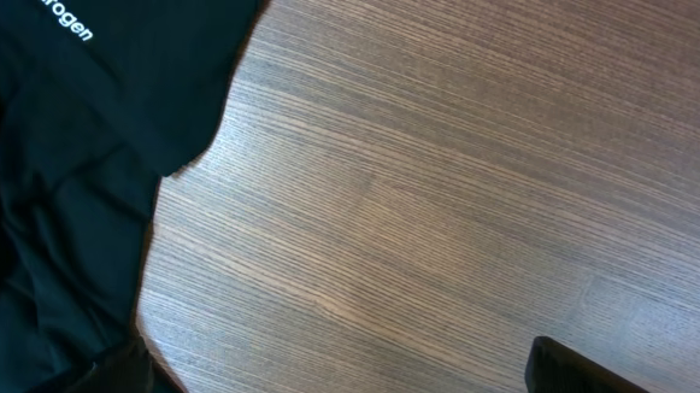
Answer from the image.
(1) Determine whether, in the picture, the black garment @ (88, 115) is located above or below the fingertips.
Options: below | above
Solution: above
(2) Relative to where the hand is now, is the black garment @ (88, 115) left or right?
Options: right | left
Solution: left
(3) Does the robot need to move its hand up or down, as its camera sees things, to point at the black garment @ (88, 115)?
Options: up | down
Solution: up
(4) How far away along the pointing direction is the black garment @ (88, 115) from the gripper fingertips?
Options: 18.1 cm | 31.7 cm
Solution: 18.1 cm
